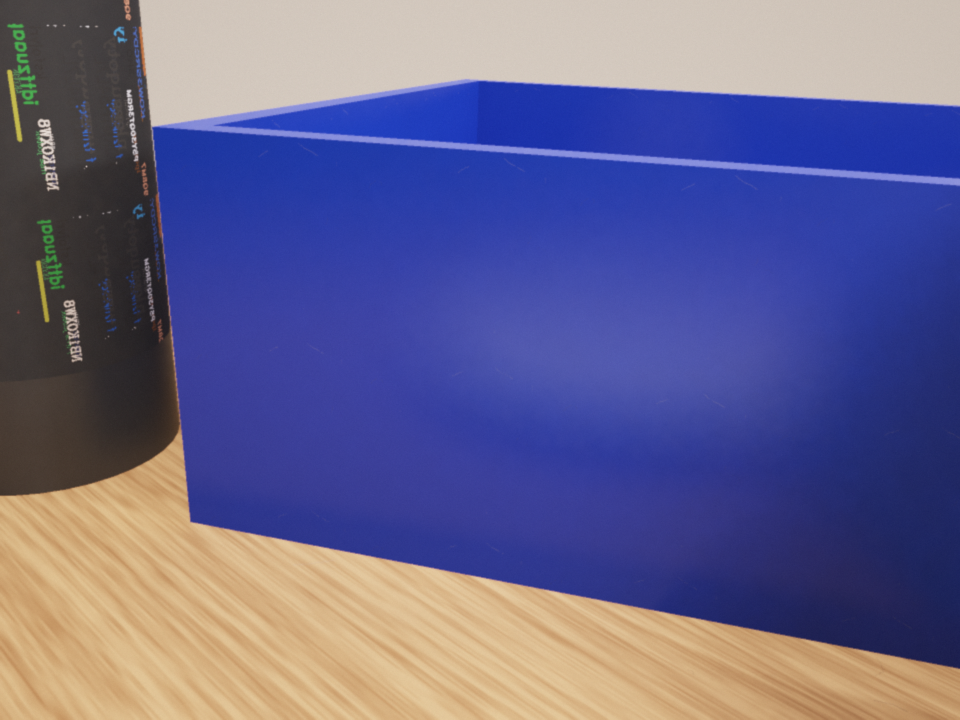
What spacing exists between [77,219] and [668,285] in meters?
0.178

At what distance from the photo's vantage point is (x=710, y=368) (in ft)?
0.685

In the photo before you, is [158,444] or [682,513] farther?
[158,444]

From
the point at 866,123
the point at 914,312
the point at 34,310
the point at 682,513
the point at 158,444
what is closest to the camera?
the point at 914,312

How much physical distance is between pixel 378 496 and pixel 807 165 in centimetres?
32.4

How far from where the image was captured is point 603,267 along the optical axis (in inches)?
8.16

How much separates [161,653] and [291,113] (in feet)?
0.543

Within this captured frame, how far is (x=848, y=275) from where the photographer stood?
193 mm

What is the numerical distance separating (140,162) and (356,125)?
0.273 ft

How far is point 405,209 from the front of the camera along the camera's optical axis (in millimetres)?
215

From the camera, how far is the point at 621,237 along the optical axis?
0.669 ft

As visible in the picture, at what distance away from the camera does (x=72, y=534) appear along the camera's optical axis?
260 mm

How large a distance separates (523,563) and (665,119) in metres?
0.305

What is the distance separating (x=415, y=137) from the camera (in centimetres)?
39.4

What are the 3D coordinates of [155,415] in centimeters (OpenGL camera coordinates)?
(-11.5, -2.0, -30.5)

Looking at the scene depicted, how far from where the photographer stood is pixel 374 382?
23.5cm

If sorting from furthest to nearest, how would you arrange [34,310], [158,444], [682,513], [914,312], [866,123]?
[866,123] > [158,444] > [34,310] > [682,513] > [914,312]

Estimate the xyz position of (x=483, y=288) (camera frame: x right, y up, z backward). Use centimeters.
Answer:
(0.1, 1.8, -21.7)

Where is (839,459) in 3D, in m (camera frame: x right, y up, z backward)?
(0.087, -0.024, -0.208)

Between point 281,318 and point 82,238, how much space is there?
0.255ft

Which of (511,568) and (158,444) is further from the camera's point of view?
(158,444)

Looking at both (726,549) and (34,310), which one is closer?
(726,549)

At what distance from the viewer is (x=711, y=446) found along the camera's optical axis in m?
0.216
